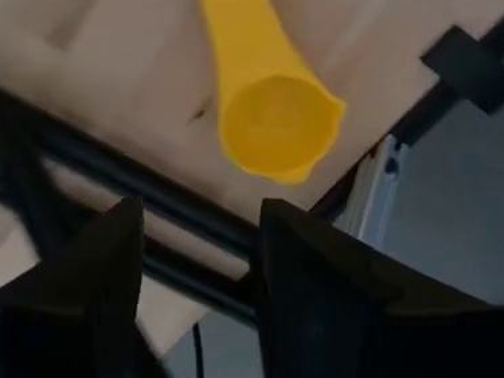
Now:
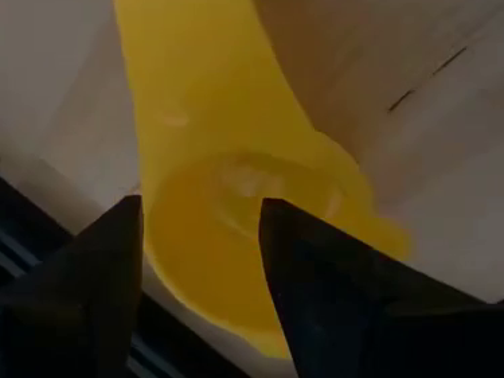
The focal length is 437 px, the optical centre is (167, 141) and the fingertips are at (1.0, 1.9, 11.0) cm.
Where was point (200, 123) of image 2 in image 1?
[251, 67]
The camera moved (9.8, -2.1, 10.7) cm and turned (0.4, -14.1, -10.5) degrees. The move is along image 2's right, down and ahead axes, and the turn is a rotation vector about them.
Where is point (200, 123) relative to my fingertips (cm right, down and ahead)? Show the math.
Match in image 1: (251, 67)
Lens distortion: small
Without the rotation = (251, 67) rotated by (-0.4, 14.1, 10.5) degrees = (383, 92)
Parallax in x = 383 - 200 = 183 px
Pixels from centre = 383 - 167 = 216 px
Depth = (focal length * move right - pixels from centre * move ahead) / parallax = (437 * 9.8 - 216 * 10.7) / 183 = (4282.6 - 2311.2) / 183 = 1971.4 / 183 = 10.8 cm
Right of the camera = (x - centre x) * depth / focal length = (200 - 167) * 10.8 / 437 = 0.8 cm
Down from the camera = (y - centre y) * depth / focal length = (123 - 141) * 10.8 / 437 = -0.4 cm
From the fingertips = (right, down, depth) - fingertips = (0.8, -0.4, 10.8) - (1.0, 1.9, 11.0) = (-0.2, -2.3, -0.2) cm
If I closed now, would that point be between the fingertips? no
